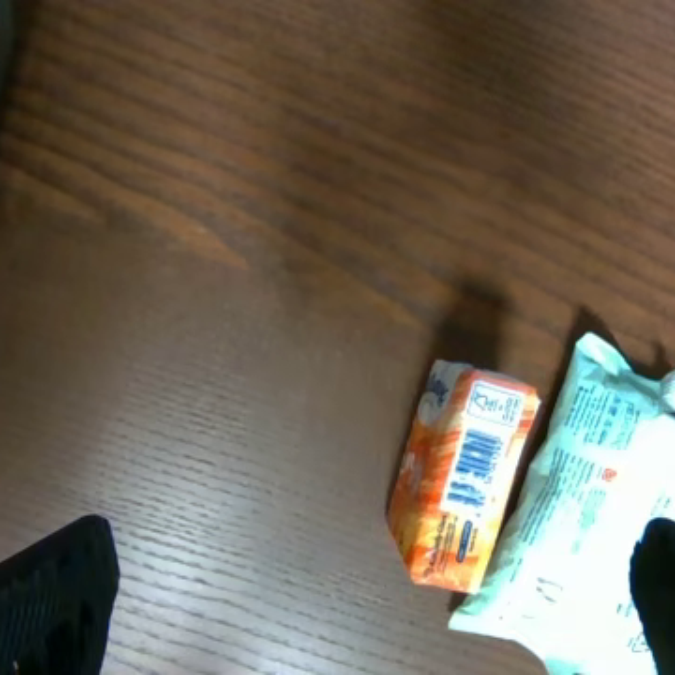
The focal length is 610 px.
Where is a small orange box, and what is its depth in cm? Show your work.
Position in the image: (462, 477)
Edges: (421, 584), (489, 372)
Apparent span = sqrt((489 - 421)^2 + (584 - 372)^2) = 223 px
Actual span ≈ 7.5 cm
Distance = focal length * actual span / apparent span = 610 * 7.5 / 223 = 20.5 cm
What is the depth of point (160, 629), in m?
0.247
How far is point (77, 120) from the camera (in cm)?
23.8
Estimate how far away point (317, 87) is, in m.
0.247
